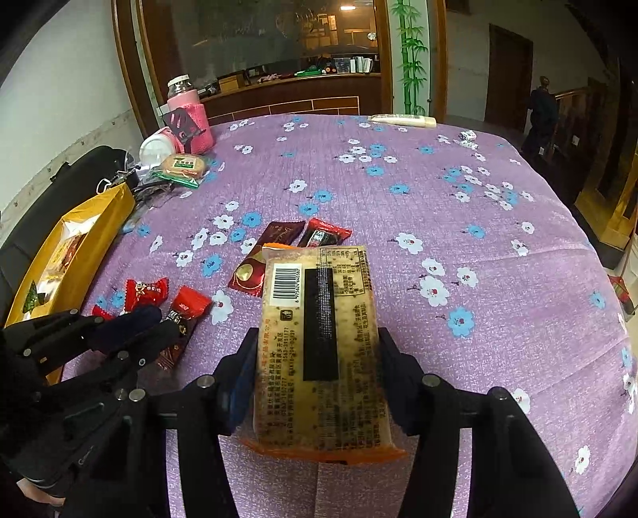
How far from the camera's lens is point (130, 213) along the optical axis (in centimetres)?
29.6

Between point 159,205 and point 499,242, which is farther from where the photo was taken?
point 159,205

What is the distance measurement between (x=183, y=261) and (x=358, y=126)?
389mm

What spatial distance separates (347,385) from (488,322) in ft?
0.38

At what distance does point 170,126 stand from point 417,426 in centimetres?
51.1

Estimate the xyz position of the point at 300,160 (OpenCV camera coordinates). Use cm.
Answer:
(-2.5, -15.4, 32.5)

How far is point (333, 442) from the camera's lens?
7.8 cm

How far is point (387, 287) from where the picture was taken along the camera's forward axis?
0.17 meters

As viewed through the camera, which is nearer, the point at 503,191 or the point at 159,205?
the point at 503,191

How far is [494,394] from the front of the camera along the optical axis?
0.199 ft

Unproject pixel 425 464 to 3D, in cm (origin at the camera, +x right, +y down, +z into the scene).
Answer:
(2.6, 4.7, 4.1)

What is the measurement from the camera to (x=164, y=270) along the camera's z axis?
8.05 inches

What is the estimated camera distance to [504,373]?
0.11 meters

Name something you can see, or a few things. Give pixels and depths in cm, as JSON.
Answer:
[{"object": "long yellow snack bar", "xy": [319, 319], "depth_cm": 11.3}]

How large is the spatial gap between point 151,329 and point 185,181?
11.01 inches

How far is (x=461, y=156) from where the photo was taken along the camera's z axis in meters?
0.30

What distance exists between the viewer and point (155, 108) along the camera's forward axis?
1.10m

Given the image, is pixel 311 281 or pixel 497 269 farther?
pixel 497 269
